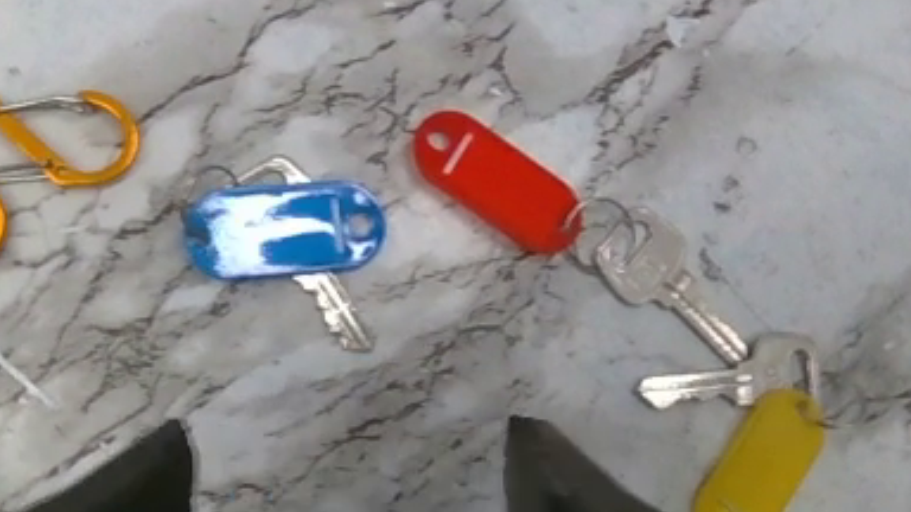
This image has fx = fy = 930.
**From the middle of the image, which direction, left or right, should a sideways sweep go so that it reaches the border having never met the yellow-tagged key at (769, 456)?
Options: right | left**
left

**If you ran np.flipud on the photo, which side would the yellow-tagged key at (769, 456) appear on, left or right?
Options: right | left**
right

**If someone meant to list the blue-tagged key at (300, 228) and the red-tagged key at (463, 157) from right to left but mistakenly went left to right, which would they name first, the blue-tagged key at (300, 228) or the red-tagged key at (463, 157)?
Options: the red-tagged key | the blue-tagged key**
the blue-tagged key

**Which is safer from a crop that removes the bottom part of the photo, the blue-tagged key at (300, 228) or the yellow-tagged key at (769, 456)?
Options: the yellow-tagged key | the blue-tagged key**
the blue-tagged key

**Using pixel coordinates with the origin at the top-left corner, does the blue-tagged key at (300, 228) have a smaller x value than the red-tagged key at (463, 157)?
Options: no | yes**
yes

